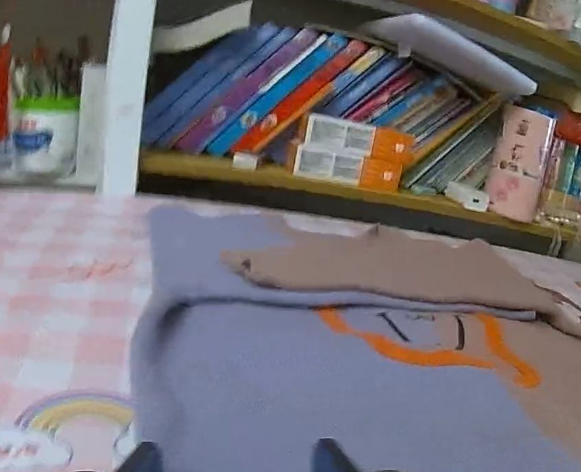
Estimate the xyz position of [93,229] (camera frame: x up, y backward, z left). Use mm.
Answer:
(10, -452, 179)

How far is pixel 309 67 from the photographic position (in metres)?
0.679

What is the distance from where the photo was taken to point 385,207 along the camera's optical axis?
0.719 meters

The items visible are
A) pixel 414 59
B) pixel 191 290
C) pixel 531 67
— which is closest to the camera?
pixel 191 290

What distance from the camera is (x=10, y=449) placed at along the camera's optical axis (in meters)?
0.177

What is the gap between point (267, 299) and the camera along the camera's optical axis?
13.43 inches

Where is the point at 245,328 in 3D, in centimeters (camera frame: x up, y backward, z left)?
(-5.5, -30.2, 2.6)

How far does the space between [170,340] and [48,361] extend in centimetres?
6.8

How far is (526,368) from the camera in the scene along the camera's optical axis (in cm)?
32.5

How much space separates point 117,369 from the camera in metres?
0.253

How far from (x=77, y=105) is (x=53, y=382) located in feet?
1.590

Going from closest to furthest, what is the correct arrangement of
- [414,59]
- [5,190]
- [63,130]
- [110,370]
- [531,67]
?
[110,370] → [5,190] → [63,130] → [414,59] → [531,67]

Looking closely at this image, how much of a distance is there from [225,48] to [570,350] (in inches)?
21.10

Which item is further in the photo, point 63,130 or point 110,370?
point 63,130

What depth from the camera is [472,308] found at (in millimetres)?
398

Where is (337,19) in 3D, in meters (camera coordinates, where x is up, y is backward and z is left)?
(0.327, -0.726, -0.075)

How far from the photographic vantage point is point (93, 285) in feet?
1.127

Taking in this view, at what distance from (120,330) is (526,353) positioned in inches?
11.23

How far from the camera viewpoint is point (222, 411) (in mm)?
221

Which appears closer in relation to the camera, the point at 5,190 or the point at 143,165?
the point at 5,190

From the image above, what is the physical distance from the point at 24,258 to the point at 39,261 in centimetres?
1.5

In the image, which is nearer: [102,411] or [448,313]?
[102,411]

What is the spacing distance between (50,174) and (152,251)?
0.310m
